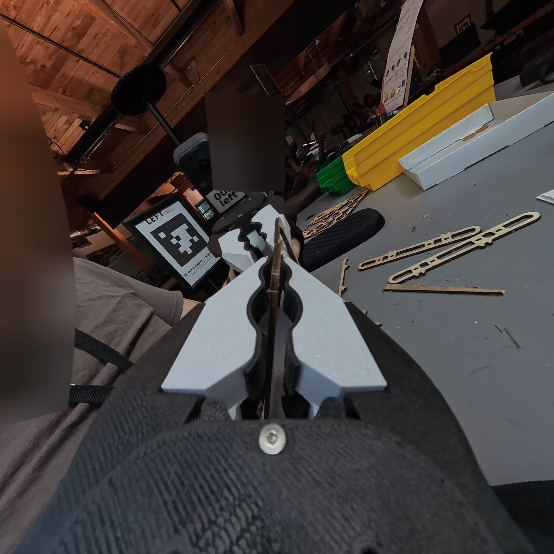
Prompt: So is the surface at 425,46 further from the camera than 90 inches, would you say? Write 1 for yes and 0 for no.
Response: 1

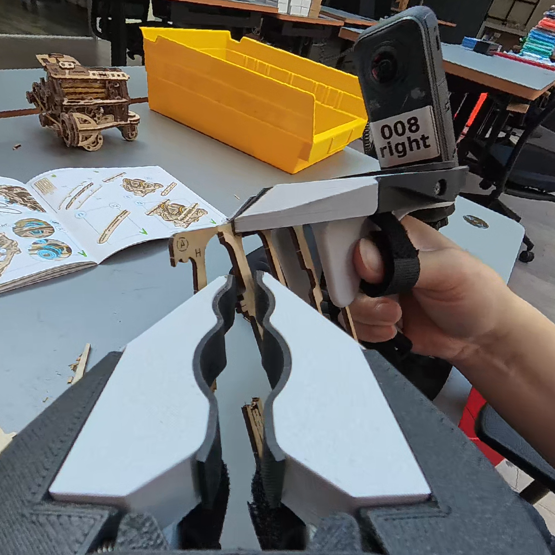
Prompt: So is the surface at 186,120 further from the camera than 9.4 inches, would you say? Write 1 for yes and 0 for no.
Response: 1

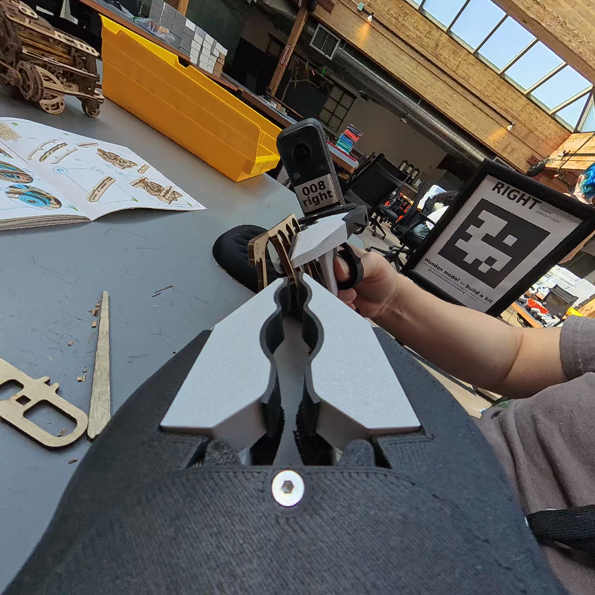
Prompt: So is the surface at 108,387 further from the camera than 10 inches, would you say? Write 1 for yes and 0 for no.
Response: 0

